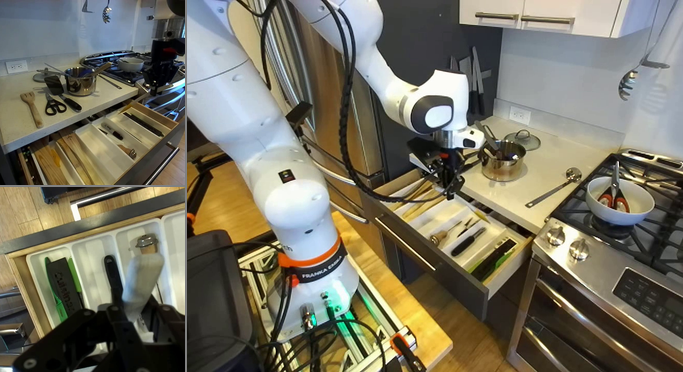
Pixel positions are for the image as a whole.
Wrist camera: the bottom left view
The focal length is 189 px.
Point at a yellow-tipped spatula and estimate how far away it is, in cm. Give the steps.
Pixel: (142, 282)
Edges: (125, 279), (152, 290)
Size in the image = sqrt((152 - 125)^2 + (290 - 279)^2) = 29 px
Physical size: about 2.1 cm
Distance = focal length * physical size / size in the image = 189 * 2.1 / 29 = 13.7 cm
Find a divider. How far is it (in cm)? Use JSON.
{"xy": [119, 252], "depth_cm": 42.4}
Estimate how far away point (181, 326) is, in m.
0.10
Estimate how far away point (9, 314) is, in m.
0.83
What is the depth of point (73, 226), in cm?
30.8
